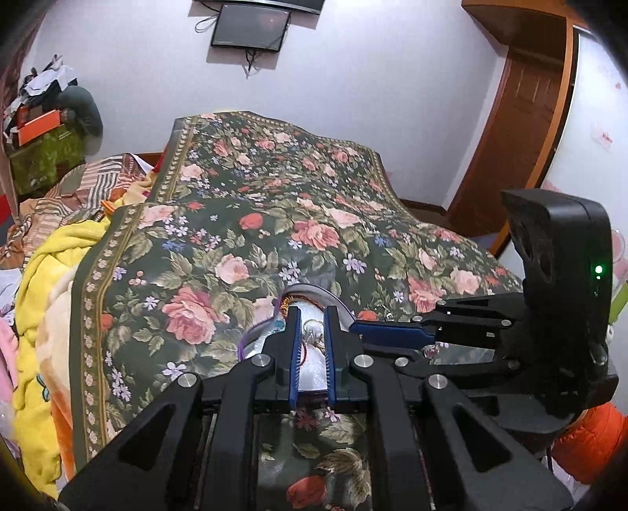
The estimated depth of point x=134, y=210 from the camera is 266 millimetres.
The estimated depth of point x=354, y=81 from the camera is 1255 millimetres.
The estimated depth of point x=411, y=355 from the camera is 114 millimetres.
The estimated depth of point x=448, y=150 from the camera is 1784 millimetres.
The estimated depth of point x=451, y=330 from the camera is 133 millimetres.
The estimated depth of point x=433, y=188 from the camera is 2049 millimetres.
